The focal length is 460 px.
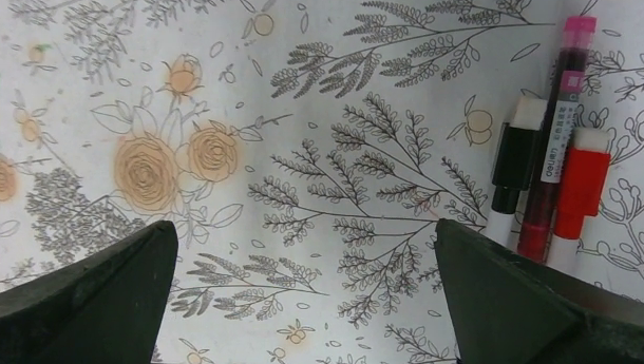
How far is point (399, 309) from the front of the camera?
207 millimetres

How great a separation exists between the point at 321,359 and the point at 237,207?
85 millimetres

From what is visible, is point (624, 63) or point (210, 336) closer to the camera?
point (624, 63)

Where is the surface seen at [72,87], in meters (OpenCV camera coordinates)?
(-0.131, -0.050, 0.233)

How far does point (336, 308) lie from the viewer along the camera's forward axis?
0.216m

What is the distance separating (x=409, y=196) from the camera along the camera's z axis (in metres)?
0.195

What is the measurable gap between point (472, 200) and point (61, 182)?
0.215 m

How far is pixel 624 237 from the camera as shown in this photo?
0.175m

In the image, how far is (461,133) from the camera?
0.184 metres

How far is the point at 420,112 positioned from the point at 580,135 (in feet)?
0.189

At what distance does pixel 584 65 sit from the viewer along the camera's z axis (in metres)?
0.160

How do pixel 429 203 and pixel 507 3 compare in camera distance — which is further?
pixel 429 203

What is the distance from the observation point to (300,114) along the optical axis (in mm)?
201

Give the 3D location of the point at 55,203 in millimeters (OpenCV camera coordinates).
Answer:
(-151, 12, 253)

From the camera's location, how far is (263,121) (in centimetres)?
20.7

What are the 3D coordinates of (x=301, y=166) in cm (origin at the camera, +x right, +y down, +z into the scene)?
(-0.9, -0.7, 20.6)

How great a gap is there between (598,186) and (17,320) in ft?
0.567

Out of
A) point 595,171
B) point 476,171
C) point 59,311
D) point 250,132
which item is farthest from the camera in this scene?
point 250,132

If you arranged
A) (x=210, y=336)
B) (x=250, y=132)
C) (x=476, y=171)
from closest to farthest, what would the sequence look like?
(x=476, y=171) → (x=250, y=132) → (x=210, y=336)

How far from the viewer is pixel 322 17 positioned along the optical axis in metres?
0.189

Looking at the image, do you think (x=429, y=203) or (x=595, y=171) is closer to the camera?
(x=595, y=171)

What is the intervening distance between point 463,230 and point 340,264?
91 mm

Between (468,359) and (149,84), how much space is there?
0.602 ft
